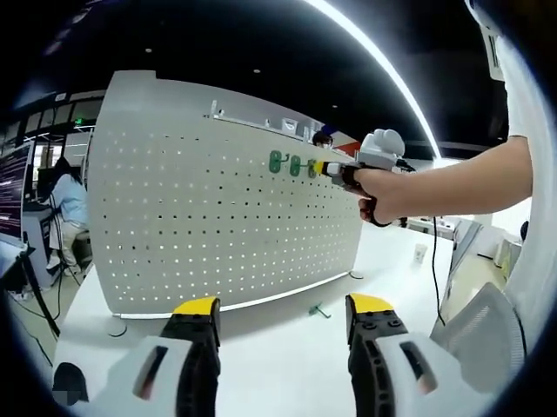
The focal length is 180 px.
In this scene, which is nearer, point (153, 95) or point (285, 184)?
point (285, 184)

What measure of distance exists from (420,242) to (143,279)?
1.581m

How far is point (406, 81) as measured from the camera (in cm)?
177.8

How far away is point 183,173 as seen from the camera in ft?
0.848

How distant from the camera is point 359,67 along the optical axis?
1807 mm

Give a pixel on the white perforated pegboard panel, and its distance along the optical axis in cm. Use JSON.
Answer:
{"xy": [226, 208], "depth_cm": 31.3}

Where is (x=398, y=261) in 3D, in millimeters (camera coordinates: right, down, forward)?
(551, 234, 723)

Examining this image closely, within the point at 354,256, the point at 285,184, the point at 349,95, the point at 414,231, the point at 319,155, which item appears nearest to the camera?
the point at 285,184

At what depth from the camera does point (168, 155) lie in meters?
0.239

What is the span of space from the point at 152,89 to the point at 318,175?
2.950 metres

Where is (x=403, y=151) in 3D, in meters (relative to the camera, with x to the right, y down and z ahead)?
(0.203, -0.102, 0.245)

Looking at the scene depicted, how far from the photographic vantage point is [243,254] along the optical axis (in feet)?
1.146

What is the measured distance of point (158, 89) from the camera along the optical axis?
71.41 inches

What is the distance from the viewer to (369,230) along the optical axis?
1390 millimetres

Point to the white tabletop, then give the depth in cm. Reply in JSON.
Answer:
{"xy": [278, 348], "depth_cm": 25.8}

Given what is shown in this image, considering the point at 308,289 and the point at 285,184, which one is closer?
the point at 285,184

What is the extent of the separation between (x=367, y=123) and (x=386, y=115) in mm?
570

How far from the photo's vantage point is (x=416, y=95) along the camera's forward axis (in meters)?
2.014

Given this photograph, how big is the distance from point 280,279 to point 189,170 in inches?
12.20
